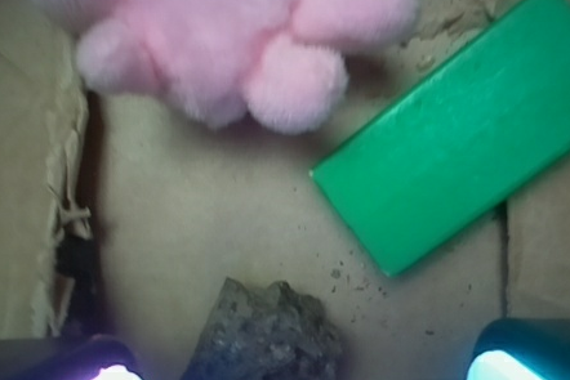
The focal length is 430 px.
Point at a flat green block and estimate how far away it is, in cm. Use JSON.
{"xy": [477, 144], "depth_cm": 8.2}
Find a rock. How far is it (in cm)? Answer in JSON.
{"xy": [261, 374], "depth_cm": 8.4}
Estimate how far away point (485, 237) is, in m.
0.101
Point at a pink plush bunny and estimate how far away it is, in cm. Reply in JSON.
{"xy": [205, 0], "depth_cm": 7.3}
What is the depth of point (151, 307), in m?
0.106
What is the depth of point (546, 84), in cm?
7.8
